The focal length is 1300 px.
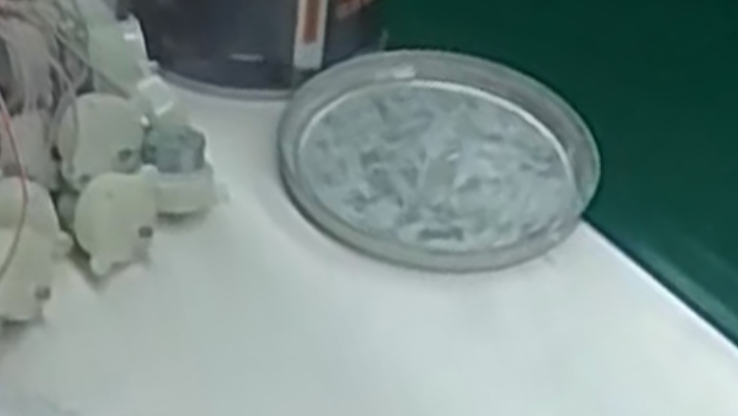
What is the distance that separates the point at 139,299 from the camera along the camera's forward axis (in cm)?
47.8

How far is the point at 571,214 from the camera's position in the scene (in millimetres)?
527

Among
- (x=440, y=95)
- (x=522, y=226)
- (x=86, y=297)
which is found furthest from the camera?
(x=440, y=95)

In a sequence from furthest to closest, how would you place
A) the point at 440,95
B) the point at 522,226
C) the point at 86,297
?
the point at 440,95
the point at 522,226
the point at 86,297

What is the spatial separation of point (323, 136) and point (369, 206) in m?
0.050

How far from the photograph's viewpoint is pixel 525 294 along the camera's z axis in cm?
49.6

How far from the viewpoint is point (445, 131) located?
1.849ft

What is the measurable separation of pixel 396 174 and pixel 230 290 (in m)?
0.094

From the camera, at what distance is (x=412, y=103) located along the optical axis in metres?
0.579

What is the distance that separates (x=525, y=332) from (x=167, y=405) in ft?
0.438

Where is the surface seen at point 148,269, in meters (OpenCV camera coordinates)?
(-0.082, 0.023, 0.484)

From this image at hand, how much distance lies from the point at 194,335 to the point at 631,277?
166 millimetres

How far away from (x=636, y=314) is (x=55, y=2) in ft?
0.812

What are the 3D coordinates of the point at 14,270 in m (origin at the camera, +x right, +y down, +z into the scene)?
(-0.121, 0.021, 0.439)

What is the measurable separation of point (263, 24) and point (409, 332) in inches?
6.17

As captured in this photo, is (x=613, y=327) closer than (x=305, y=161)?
Yes

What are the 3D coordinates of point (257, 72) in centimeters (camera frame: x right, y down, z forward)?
(-5.0, -6.0, 57.4)

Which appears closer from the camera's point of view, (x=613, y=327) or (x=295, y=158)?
(x=613, y=327)

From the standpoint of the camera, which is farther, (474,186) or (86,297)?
(474,186)

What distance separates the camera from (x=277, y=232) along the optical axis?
20.07 inches

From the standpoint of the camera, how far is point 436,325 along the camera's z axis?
47.8cm

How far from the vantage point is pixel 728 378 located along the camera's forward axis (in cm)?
46.7

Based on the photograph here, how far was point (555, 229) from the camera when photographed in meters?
0.521
